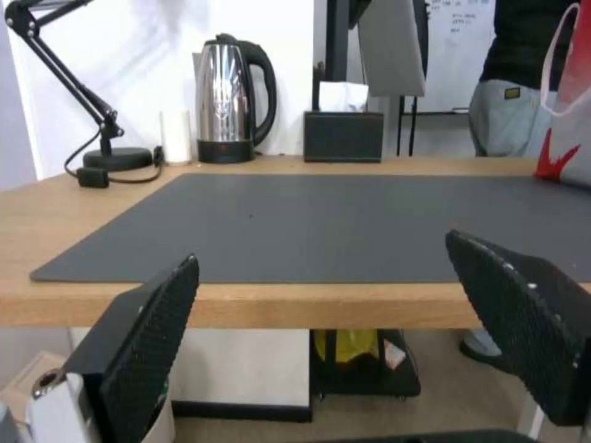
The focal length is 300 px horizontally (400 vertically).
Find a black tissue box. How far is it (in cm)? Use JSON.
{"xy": [337, 137], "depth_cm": 74.6}
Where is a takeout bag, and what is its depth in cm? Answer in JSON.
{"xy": [565, 157], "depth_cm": 55.2}
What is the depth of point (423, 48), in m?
1.653
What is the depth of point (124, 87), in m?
0.847
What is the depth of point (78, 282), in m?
0.249
